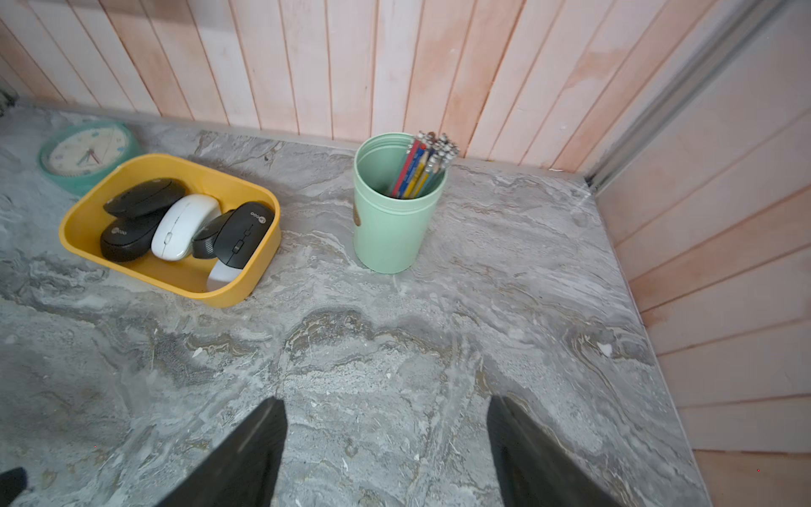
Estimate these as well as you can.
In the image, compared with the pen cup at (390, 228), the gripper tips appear lower.
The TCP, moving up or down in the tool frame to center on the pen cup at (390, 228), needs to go 1.8 inches down.
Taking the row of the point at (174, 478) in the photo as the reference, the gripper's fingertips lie above it.
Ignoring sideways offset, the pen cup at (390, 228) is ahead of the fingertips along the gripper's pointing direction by 10.3 inches.
